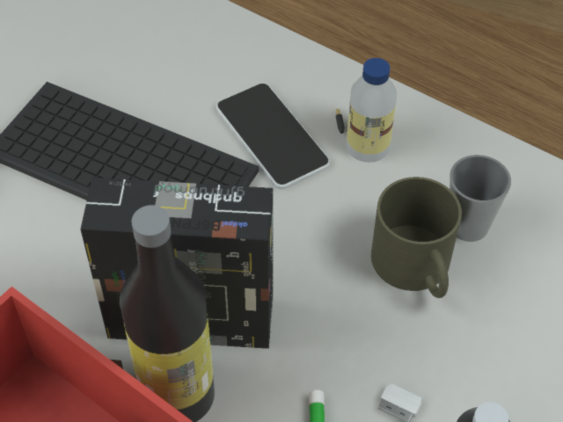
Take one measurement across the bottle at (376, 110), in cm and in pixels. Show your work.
Physical size ≈ 5.1 cm
Edges: (350, 108), (394, 112)
Apparent size = √((394 − 350)² + (112 − 108)²) = 44 px
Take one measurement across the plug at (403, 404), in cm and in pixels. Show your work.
Physical size ≈ 4.0 cm
Edges: (381, 394), (417, 411)
Apparent size = √((417 − 381)² + (411 − 394)²) = 40 px
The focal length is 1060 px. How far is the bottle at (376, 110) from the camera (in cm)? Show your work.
Distance from the camera = focal length × physical size ÷ apparent size = 1060 × 5.1 ÷ 44 = 122.9 cm
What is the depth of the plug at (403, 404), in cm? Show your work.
Distance from the camera = focal length × physical size ÷ apparent size = 1060 × 4.0 ÷ 40 = 106.0 cm
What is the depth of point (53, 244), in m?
1.20
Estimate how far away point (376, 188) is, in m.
1.25
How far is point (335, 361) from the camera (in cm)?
111.2
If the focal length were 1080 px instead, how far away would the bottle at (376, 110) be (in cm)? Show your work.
Distance from the camera = focal length × physical size ÷ apparent size = 1080 × 5.1 ÷ 44 = 125.2 cm
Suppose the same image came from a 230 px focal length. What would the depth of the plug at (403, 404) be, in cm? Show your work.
Distance from the camera = focal length × physical size ÷ apparent size = 230 × 4.0 ÷ 40 = 23.0 cm
